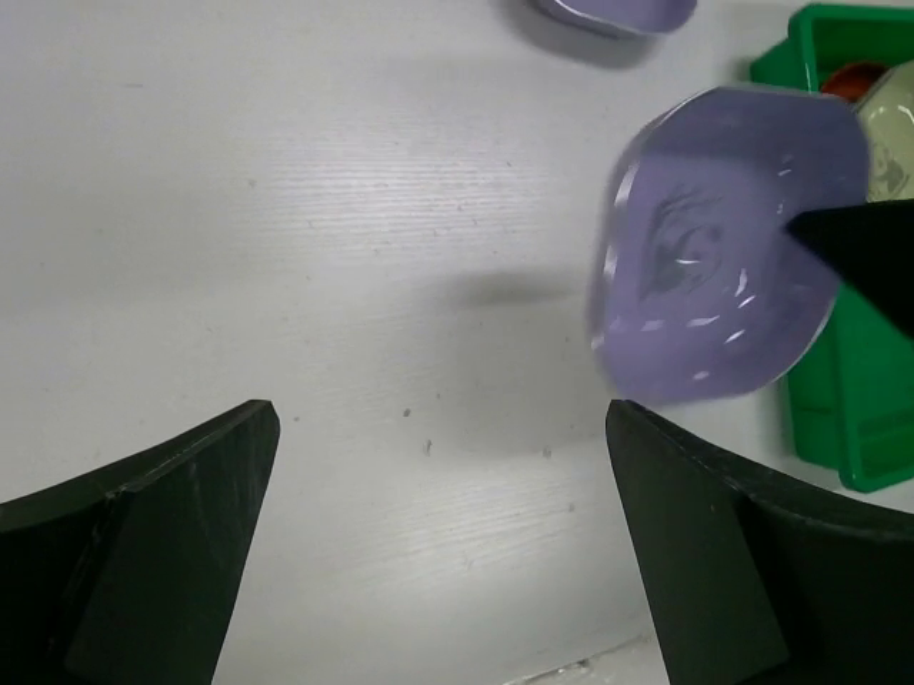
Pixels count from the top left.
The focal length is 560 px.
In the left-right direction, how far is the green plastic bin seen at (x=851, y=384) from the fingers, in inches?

Right: 11.9 in.

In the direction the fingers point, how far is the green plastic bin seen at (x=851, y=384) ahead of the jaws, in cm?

16.1 cm.

